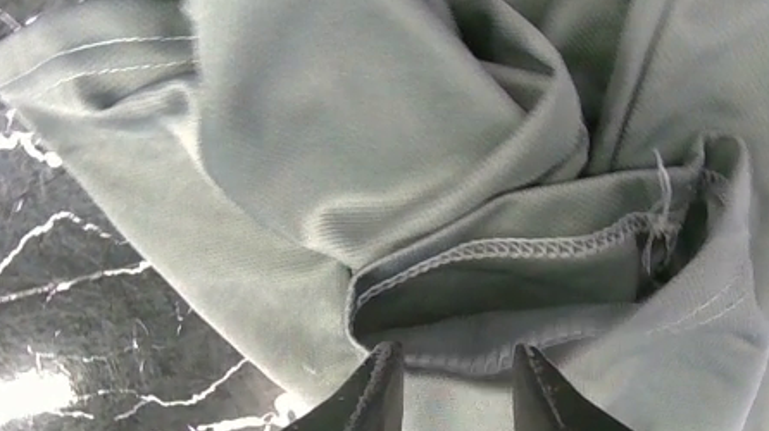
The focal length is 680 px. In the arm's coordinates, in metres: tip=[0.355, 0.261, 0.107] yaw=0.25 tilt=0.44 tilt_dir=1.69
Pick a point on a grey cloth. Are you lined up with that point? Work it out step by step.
Grey cloth: at (462, 106)
Going straight down, the gripper lands at: (449, 286)
Error right in the picture ≈ 0.003 m
Error up in the picture ≈ 0.050 m
Picture right, in the arm's axes = (cos(yaw), sin(yaw)) = (cos(0.25), sin(0.25)) = (0.969, 0.247)
Picture up, in the arm's axes = (-sin(yaw), cos(yaw)) = (-0.247, 0.969)
Move = error right × picture right + error up × picture up = 0.003 × (0.969, 0.247) + 0.050 × (-0.247, 0.969) = (-0.009, 0.049) m
Goal = tip + move = (0.355, 0.261) + (-0.009, 0.049) = (0.346, 0.310) m
Length of the move = √((-0.009)² + 0.049²) = 0.050 m
Lined up (within 0.02 m)? 0.050 ≥ 0.02, so no
